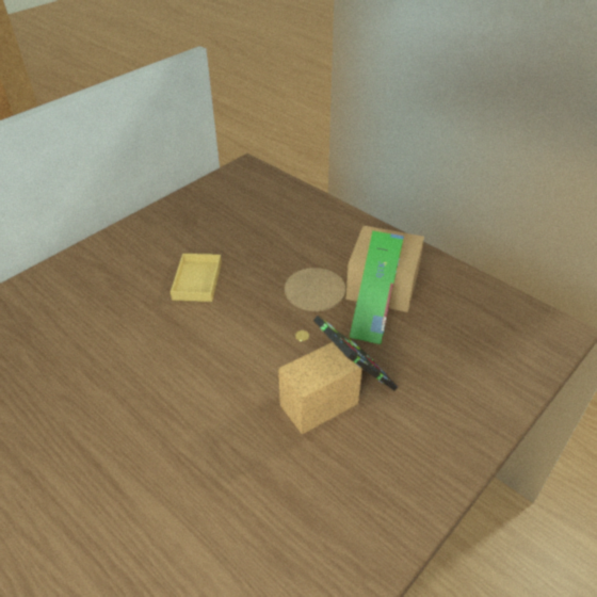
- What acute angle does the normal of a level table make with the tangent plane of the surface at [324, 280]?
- 90°.
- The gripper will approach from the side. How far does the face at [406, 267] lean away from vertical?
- 90°.
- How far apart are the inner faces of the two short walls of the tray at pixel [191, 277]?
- 9.1 centimeters.
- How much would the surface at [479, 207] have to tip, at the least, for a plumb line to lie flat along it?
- 0°.
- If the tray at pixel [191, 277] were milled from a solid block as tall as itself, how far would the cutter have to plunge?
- 1.5 centimeters.
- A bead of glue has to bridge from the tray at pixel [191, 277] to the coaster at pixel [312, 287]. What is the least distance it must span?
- 11.3 centimeters.
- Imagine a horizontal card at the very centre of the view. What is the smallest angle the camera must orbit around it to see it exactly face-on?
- 46°.
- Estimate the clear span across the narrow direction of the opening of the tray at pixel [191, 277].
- 6.0 centimeters.
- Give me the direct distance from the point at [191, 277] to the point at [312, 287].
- 20.2 centimeters.
